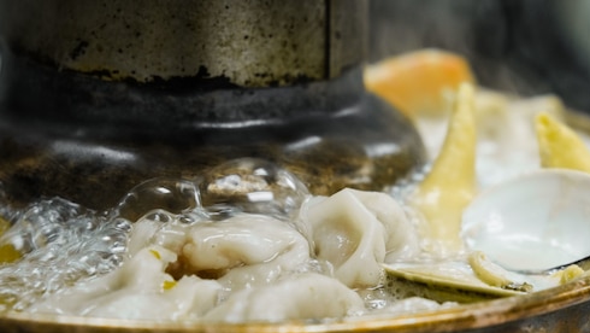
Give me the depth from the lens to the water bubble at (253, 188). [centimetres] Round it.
Roughly 41 centimetres.
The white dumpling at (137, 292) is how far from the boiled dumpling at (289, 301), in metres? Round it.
Roughly 0.04 metres.
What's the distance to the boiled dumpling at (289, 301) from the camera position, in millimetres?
Roughly 354 millimetres.
